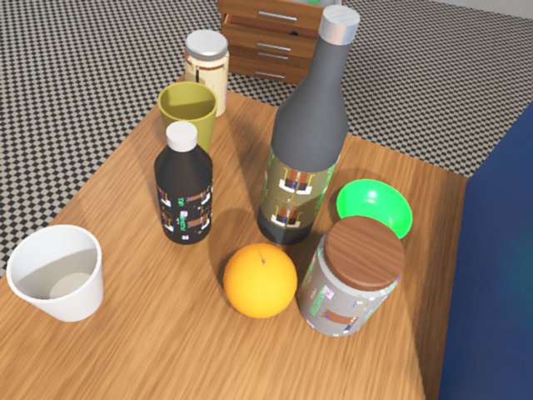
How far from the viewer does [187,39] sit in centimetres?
59.2

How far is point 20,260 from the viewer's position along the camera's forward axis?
0.424m

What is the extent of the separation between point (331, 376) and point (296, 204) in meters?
0.193

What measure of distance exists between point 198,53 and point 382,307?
413 millimetres

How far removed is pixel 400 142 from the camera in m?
1.981

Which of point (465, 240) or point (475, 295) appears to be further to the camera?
point (465, 240)

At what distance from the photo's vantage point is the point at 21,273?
0.425 metres

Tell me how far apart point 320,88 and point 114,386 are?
35.9cm

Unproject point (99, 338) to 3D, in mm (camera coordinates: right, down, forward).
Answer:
(-182, 151, 459)

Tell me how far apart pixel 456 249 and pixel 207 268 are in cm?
34.3

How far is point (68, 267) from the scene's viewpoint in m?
0.485

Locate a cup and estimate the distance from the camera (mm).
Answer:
(58, 272), 480 mm

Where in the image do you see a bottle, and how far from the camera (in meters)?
(308, 136), 0.401 meters

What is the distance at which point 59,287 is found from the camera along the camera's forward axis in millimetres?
483

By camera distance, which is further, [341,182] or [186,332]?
[341,182]

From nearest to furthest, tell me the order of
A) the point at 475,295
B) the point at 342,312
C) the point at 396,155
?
the point at 342,312 → the point at 475,295 → the point at 396,155

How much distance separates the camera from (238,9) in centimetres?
160.9

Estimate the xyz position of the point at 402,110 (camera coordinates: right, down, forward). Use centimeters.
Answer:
(68.4, -45.0, 212.0)

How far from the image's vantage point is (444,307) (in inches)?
20.86
